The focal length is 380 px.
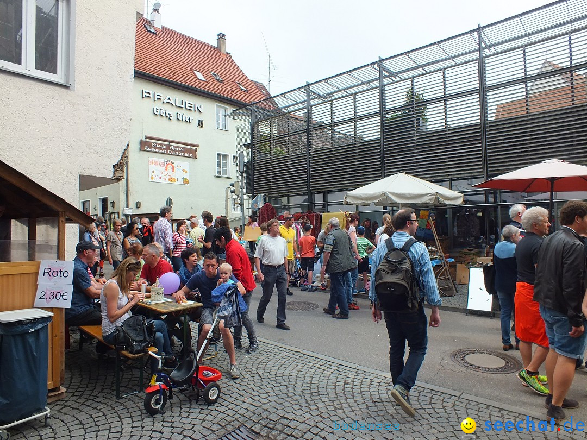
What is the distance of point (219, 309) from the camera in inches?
178

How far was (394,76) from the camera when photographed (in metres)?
11.3

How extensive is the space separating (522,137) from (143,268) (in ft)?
29.1

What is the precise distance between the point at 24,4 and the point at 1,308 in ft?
14.7

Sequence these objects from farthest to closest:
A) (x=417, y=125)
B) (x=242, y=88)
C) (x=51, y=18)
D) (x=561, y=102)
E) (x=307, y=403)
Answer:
(x=242, y=88) > (x=417, y=125) > (x=561, y=102) > (x=51, y=18) > (x=307, y=403)

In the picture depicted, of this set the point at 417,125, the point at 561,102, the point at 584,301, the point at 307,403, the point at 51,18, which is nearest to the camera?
the point at 584,301

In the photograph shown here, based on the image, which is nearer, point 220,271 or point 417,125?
point 220,271

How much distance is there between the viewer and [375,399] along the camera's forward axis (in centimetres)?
389

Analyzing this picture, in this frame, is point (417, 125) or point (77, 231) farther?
point (417, 125)

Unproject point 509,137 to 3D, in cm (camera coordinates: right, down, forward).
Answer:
(528, -202, 929)

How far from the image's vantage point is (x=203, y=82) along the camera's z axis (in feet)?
88.8

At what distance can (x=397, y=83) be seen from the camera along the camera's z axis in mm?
11273

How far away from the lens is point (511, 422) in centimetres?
340

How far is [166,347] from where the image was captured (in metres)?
4.75

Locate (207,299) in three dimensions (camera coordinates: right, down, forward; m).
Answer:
(-1.14, 1.06, 5.04)

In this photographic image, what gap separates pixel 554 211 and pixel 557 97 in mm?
2622

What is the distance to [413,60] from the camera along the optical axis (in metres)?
10.8

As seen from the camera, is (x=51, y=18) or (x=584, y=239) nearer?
(x=584, y=239)

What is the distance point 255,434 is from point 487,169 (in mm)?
8718

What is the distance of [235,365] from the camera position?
15.1ft

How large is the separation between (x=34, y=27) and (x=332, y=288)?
253 inches

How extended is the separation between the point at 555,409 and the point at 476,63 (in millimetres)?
8904

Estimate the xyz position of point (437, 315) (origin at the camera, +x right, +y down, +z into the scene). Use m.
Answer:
(1.36, 0.90, 3.60)
